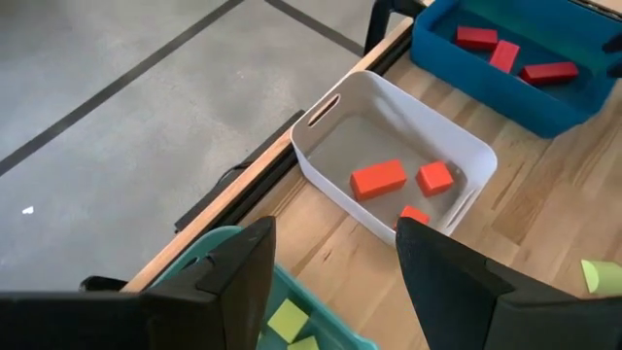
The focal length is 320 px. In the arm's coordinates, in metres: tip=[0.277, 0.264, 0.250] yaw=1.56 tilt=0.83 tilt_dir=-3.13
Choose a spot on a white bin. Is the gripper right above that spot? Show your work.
White bin: pixel (367, 125)
Going straight down, the gripper lands at: (331, 307)
Gap right in the picture ≈ 0.058 m
Gap up in the picture ≈ 0.229 m
Picture right, in the arm's axes = (cos(yaw), sin(yaw)) = (cos(1.56), sin(1.56)) = (0.011, 1.000)
Picture up, in the arm's axes = (-sin(yaw), cos(yaw)) = (-1.000, 0.011)
Move = gap right × picture right + gap up × picture up = 0.058 × (0.011, 1.000) + 0.229 × (-1.000, 0.011) = (-0.228, 0.061) m
Target = tip + move = (0.277, 0.264) + (-0.228, 0.061) = (0.049, 0.325) m
Distance to move = √((-0.228)² + 0.061²) = 0.236 m
Lined up (within 0.02 m)? 0.236 ≥ 0.02, so no
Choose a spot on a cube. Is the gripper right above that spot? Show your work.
Cube: pixel (434, 180)
Going straight down, the gripper lands at: (331, 307)
Gap right in the picture ≈ 0.125 m
Gap up in the picture ≈ 0.133 m
Picture right, in the arm's axes = (cos(yaw), sin(yaw)) = (cos(1.56), sin(1.56)) = (0.011, 1.000)
Picture up, in the arm's axes = (-sin(yaw), cos(yaw)) = (-1.000, 0.011)
Move = gap right × picture right + gap up × picture up = 0.125 × (0.011, 1.000) + 0.133 × (-1.000, 0.011) = (-0.132, 0.126) m
Target = tip + move = (0.277, 0.264) + (-0.132, 0.126) = (0.145, 0.390) m
Distance to move = √((-0.132)² + 0.126²) = 0.182 m
Lined up (within 0.02 m)? 0.182 ≥ 0.02, so no
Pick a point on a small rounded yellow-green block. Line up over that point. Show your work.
Small rounded yellow-green block: pixel (601, 271)
Going straight down, the gripper lands at: (331, 307)
Gap right in the picture ≈ 0.291 m
Gap up in the picture ≈ 0.031 m
Picture right, in the arm's axes = (cos(yaw), sin(yaw)) = (cos(1.56), sin(1.56)) = (0.011, 1.000)
Picture up, in the arm's axes = (-sin(yaw), cos(yaw)) = (-1.000, 0.011)
Move = gap right × picture right + gap up × picture up = 0.291 × (0.011, 1.000) + 0.031 × (-1.000, 0.011) = (-0.028, 0.291) m
Target = tip + move = (0.277, 0.264) + (-0.028, 0.291) = (0.249, 0.555) m
Distance to move = √((-0.028)² + 0.291²) = 0.292 m
Lined up already (within 0.02 m)? 0.292 ≥ 0.02, so no
